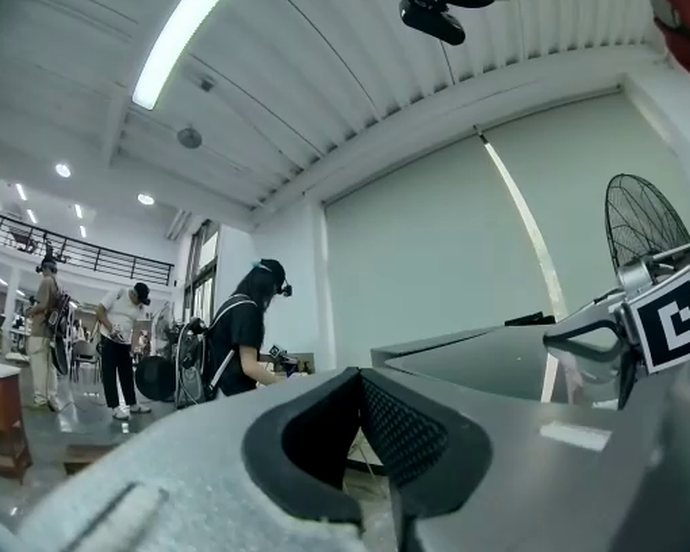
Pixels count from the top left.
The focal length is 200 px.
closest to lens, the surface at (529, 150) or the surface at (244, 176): the surface at (529, 150)
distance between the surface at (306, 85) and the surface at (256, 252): 1.94 m
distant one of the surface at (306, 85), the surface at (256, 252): the surface at (256, 252)
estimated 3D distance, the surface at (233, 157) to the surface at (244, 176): 0.30 m
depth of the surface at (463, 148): 1.42 m
